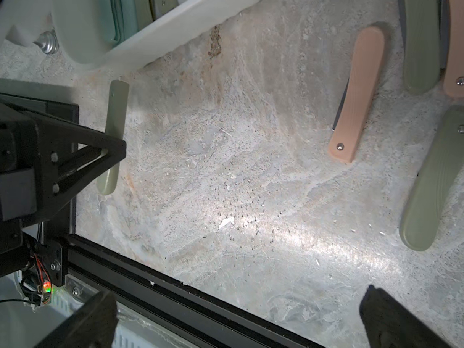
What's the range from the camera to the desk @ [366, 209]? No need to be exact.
Approx. 8 inches
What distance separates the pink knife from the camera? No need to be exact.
Approx. 8 inches
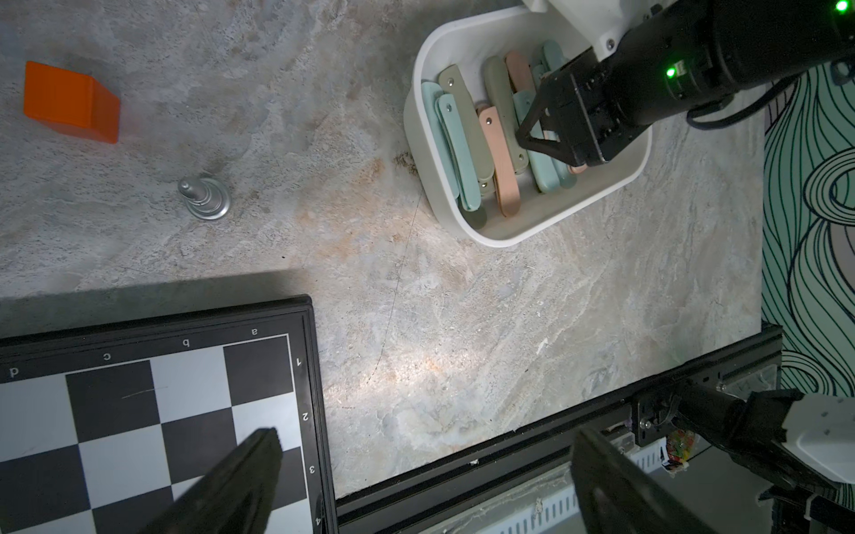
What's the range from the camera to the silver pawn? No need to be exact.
Approx. 8 inches
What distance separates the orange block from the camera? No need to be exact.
Approx. 7 inches
